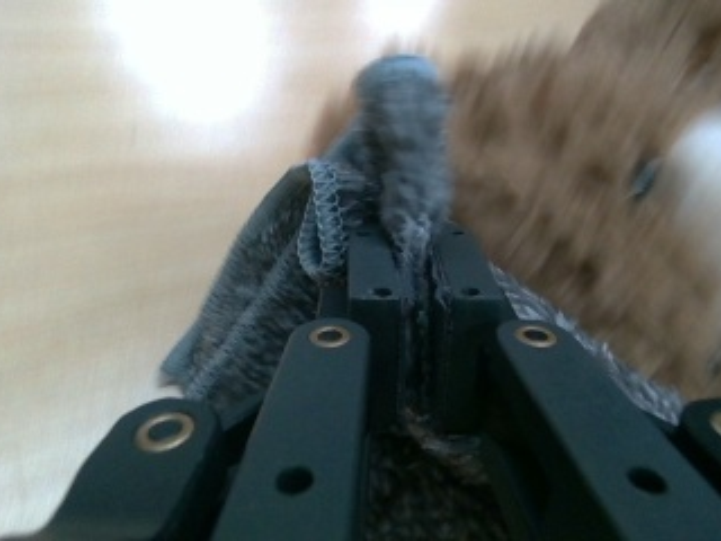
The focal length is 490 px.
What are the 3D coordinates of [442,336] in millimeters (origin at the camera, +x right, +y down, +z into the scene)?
(15, 12, 86)

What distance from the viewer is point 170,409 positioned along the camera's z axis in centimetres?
6.4

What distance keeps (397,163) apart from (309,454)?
7.0cm

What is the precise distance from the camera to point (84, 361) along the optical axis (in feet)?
0.519

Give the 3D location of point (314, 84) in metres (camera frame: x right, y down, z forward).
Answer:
(-0.025, -0.103, 0.270)

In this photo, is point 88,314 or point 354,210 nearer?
point 354,210

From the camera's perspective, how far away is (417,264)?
99 mm

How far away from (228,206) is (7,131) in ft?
0.306

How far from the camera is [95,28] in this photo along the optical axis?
253 mm

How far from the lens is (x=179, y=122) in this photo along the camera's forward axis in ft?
0.749

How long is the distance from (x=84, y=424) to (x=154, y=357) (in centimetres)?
2.8

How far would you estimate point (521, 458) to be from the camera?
70mm

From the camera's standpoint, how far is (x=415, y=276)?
0.097m

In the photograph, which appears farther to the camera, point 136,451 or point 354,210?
point 354,210

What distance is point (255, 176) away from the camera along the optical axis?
0.724 ft

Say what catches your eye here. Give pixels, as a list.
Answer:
- knit fabric [393, 136]

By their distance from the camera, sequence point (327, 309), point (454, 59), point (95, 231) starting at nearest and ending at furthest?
point (327, 309)
point (95, 231)
point (454, 59)

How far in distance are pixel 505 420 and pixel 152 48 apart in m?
0.261
